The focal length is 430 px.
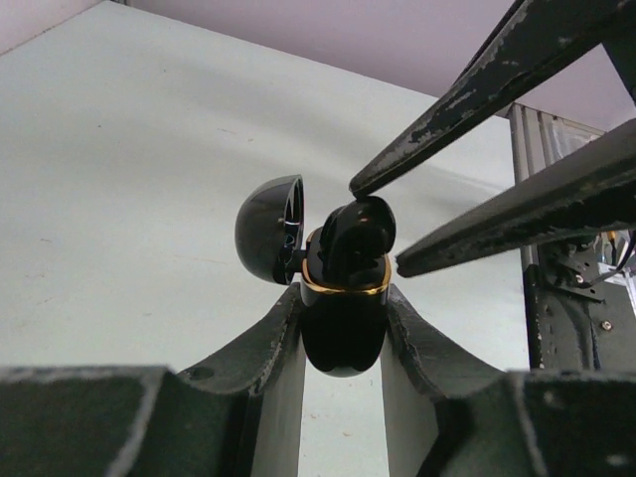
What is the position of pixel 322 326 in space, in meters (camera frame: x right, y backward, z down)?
(0.001, -0.103, 0.021)

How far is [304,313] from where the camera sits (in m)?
0.106

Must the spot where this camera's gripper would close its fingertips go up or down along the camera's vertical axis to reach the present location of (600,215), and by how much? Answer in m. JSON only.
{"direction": "up", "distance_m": 0.023}

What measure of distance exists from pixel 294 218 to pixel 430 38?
0.688 m

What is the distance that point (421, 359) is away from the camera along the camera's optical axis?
3.21 inches

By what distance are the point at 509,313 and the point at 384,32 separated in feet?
1.672

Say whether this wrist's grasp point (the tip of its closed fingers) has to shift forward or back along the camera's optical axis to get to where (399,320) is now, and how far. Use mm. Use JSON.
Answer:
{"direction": "back", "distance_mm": 43}

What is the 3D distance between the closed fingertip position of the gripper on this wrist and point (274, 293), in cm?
26.3

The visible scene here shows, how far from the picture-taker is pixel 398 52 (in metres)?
0.718

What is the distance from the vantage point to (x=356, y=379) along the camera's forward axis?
1.179 ft

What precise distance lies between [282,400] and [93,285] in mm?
350

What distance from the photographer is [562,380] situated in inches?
1.25

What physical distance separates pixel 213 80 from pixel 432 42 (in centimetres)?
35.9

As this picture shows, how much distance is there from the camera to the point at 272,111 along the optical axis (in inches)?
23.64

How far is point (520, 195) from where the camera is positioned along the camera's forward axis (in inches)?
3.50

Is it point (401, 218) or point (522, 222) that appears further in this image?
point (401, 218)

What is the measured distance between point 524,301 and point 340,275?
41.5cm

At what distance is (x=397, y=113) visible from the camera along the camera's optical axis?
0.646m

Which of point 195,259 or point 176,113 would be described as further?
point 176,113

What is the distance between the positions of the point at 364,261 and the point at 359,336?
19 mm

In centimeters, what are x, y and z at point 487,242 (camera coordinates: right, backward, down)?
(3.6, -8.8, 0.1)

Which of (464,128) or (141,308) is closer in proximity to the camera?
(464,128)

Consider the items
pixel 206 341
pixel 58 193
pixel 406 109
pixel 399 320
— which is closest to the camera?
pixel 399 320

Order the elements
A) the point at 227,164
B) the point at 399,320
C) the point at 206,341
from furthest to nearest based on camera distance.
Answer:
the point at 227,164 > the point at 206,341 > the point at 399,320

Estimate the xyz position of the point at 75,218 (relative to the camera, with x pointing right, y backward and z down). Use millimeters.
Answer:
(-234, -431, -20)

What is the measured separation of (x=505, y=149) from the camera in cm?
63.1

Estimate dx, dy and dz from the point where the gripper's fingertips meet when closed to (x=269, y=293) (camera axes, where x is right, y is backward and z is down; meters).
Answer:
(-0.055, -0.256, 0.032)
